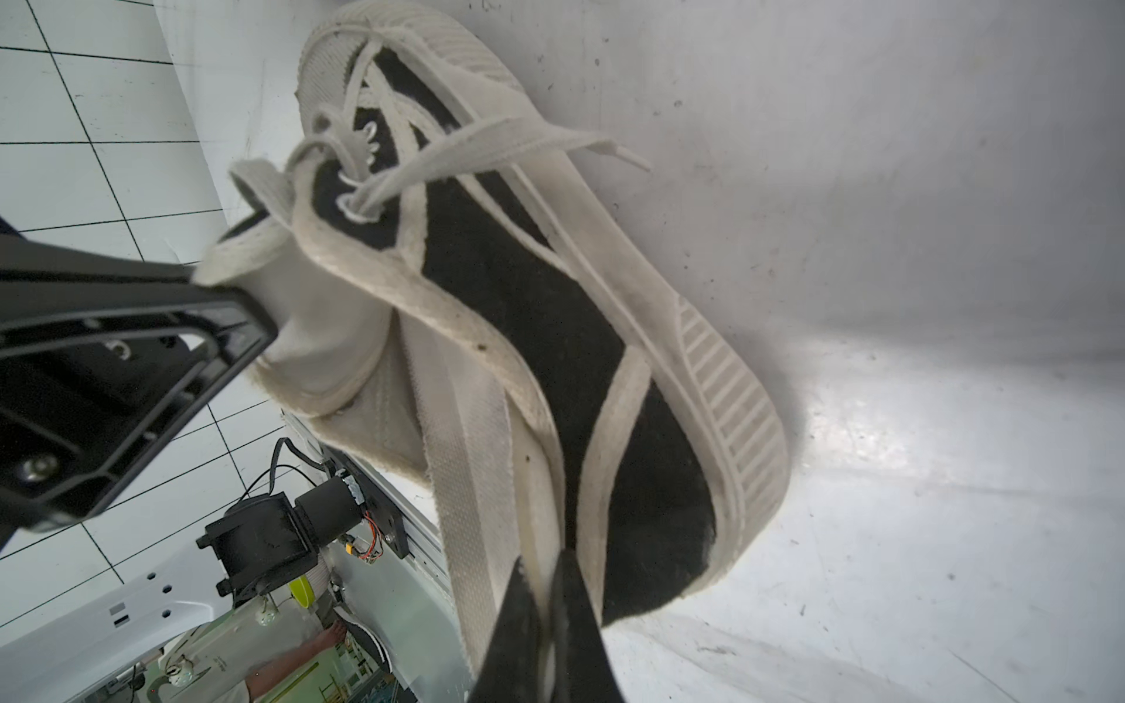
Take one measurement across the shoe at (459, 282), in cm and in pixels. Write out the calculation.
Physical size: about 21.4 cm
Endpoints: (300, 69), (690, 592)
Size in pixels = sqrt((690 - 300)^2 + (592 - 69)^2) = 652 px
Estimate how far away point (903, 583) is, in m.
0.114
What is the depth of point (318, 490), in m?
0.454
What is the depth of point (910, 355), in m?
0.097
